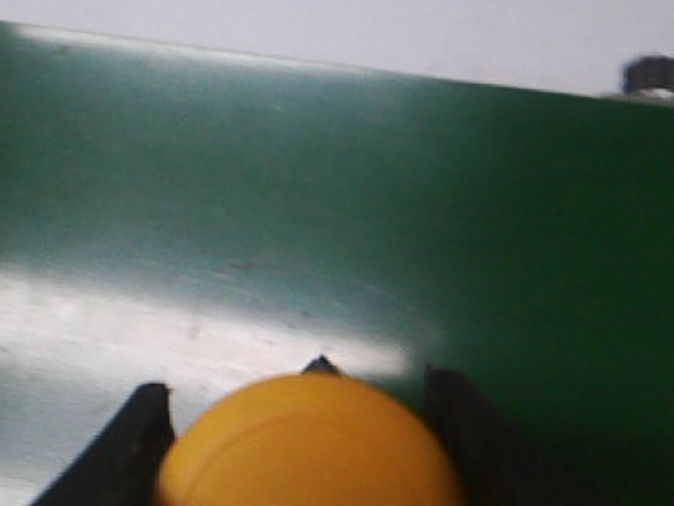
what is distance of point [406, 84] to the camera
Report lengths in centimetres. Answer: Approximately 22.4 cm.
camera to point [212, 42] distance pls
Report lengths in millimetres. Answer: Roughly 310 mm.
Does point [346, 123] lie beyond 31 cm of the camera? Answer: No.
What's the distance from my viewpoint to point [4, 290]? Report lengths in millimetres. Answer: Point [4, 290] sits about 223 mm away.
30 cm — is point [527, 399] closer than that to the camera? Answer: Yes.
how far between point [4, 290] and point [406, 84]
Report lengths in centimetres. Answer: ~12.3 cm
